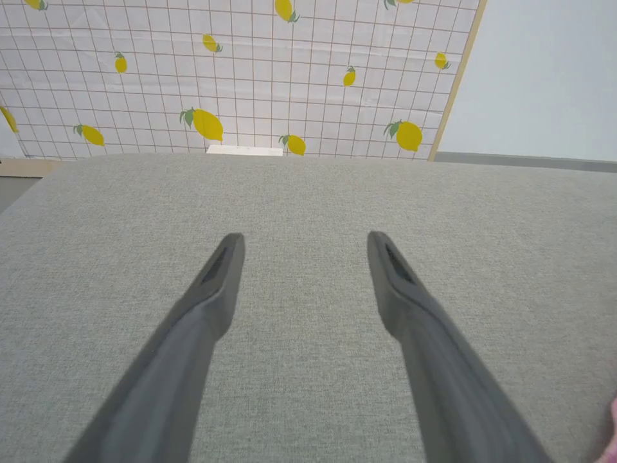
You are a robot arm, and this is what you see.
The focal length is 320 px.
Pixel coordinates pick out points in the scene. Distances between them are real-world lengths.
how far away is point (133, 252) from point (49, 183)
0.193 m.
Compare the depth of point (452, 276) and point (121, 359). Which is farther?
Point (452, 276).
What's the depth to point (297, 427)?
0.174 m.
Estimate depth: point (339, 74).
0.763 m.
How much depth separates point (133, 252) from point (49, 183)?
0.089 m.
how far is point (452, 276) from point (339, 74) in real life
0.648 m.
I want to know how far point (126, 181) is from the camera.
0.343 m.
